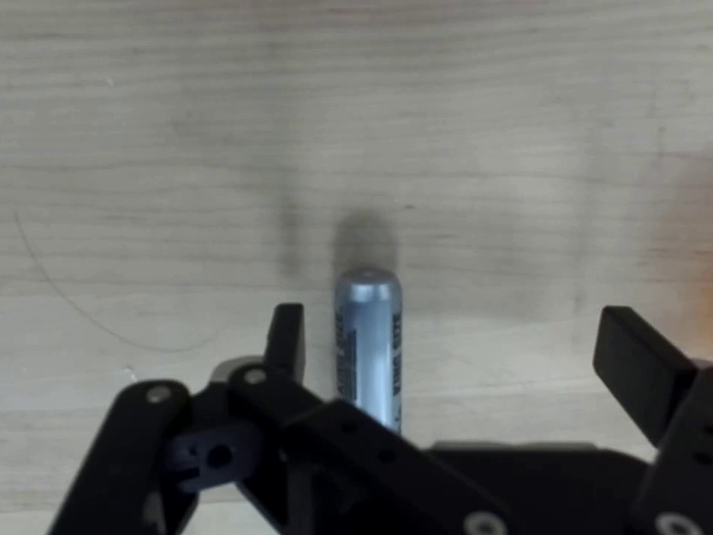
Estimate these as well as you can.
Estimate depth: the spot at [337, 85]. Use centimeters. 15.6 cm
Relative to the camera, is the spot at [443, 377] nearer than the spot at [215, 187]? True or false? False
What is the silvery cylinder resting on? It is on a light wood-grain surface.
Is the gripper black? Yes, it is black.
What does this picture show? A black robotic gripper is open over a light wood-grain surface, with a silvery-gray, marker-like cylinder between its fingers.
